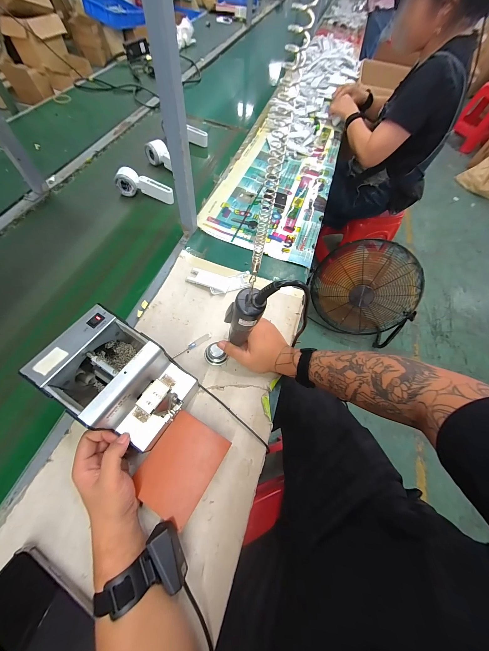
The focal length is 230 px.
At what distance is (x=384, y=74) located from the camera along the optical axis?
1.214m

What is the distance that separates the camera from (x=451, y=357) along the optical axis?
4.888 ft

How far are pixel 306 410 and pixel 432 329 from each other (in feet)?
5.019

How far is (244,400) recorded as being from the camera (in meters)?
0.434

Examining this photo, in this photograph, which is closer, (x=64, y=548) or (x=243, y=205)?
(x=64, y=548)

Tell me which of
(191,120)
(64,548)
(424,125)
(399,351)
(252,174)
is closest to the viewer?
(64,548)

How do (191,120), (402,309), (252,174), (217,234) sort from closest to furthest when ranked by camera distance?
(217,234)
(252,174)
(191,120)
(402,309)

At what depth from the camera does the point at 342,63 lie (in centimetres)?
134.1

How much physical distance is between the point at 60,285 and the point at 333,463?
0.685 meters

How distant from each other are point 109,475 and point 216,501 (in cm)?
17.6

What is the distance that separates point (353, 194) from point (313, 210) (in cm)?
56.4

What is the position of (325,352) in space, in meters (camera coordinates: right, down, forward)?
(0.136, 0.045, 0.382)

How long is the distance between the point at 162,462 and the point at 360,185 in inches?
51.48

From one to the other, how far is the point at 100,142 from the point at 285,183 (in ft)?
2.211

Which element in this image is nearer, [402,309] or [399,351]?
[402,309]

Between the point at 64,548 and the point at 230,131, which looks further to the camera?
the point at 230,131

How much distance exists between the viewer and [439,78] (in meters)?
0.768

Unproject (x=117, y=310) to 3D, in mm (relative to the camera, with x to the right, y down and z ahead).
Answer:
(-278, -32, 498)

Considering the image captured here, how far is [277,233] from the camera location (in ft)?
2.134

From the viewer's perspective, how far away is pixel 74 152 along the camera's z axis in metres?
0.773

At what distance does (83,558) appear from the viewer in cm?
32.3

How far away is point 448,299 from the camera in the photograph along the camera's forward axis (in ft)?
5.752

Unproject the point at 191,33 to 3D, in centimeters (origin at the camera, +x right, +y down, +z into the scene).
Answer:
(-33.1, -183.4, 143.2)
